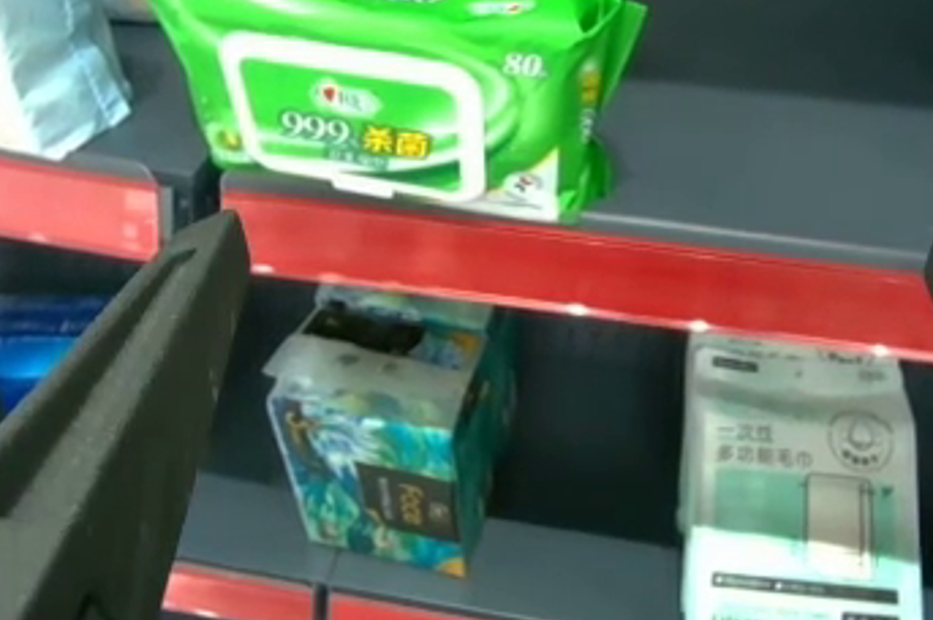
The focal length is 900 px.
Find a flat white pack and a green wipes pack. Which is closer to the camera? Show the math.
Flat white pack: at (801, 496), depth ≈ 69.3 cm
Green wipes pack: at (387, 58), depth ≈ 35.5 cm
Compare the depths: 35.5 < 69.3
Closer to the camera: green wipes pack
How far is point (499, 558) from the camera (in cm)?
76.4
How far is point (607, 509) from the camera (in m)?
0.805
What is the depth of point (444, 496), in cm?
69.4
